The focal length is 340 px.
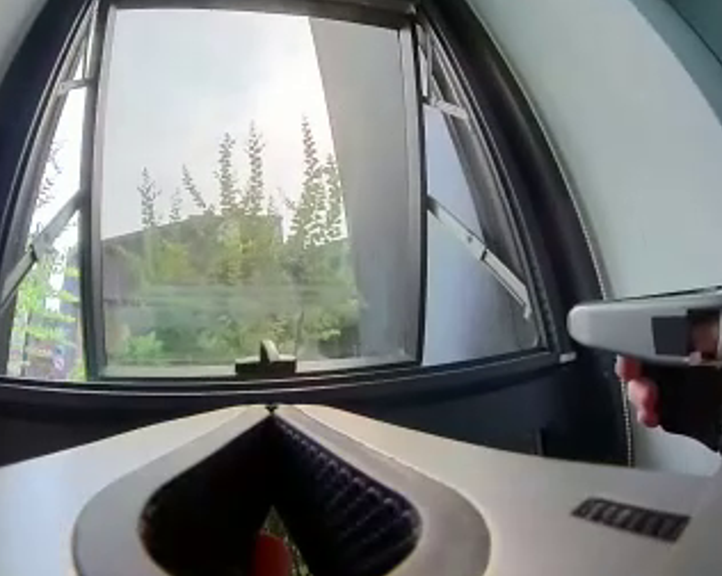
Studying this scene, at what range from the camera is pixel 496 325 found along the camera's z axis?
594 millimetres

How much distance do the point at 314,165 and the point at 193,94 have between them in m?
0.282

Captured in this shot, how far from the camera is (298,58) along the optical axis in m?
0.615

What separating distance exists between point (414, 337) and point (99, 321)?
25.16 inches

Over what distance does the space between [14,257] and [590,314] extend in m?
0.532

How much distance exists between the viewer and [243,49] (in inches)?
22.30

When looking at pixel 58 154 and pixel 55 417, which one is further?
pixel 58 154

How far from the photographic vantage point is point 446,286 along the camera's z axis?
2.297 feet

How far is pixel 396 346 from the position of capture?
0.796 m

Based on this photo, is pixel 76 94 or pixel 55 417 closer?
pixel 55 417

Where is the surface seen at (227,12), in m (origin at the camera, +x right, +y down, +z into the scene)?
(-0.253, -0.568, 0.539)

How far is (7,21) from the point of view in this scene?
7.67 inches

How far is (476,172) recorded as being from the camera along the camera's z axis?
60.8cm

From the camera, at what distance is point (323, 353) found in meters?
0.727

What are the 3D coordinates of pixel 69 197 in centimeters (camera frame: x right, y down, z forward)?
(-47.6, -13.9, 42.9)

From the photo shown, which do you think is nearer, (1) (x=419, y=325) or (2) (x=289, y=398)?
(2) (x=289, y=398)

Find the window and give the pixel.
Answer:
[238,202]

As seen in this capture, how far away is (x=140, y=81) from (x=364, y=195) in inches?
20.29
